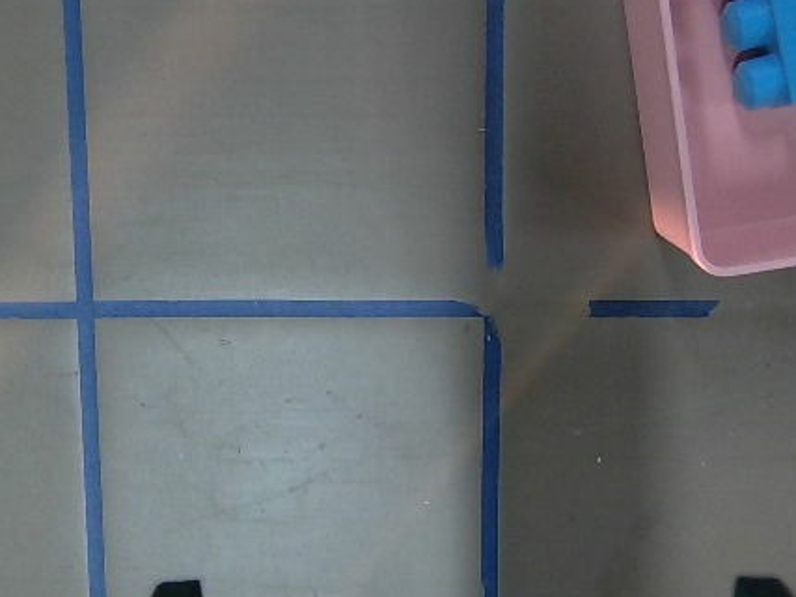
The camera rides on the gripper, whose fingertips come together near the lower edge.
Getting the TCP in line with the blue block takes 7in to the right and 6in up.
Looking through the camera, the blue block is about 18in away.
